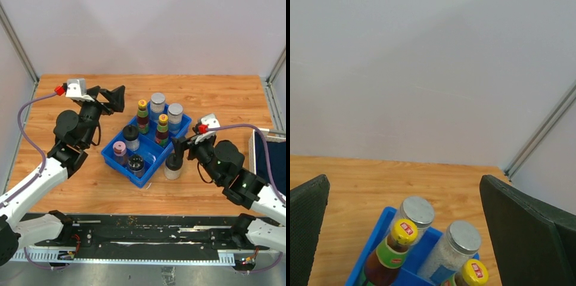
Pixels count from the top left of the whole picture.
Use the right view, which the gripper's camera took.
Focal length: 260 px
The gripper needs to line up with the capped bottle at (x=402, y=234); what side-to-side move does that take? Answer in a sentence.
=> For the fingers to line up with the capped bottle at (x=402, y=234), the hand should shift 5 millimetres to the left.
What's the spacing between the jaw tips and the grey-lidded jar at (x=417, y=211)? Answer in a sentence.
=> The grey-lidded jar at (x=417, y=211) sits 276 millimetres from the gripper's fingertips.
